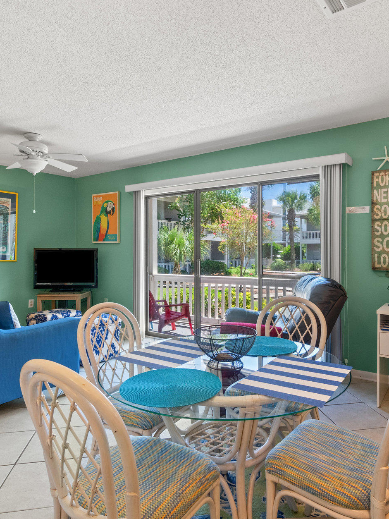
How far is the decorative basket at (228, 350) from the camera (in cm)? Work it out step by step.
Opposite edges: (194, 337), (255, 337)
Physical span ≈ 26.5 cm
Span in pixels = 255 − 194 = 61 px
Focal length ≈ 350 px
Depth = focal length × physical span ÷ span in pixels = 350 × 26.5 ÷ 61 = 152.0 cm
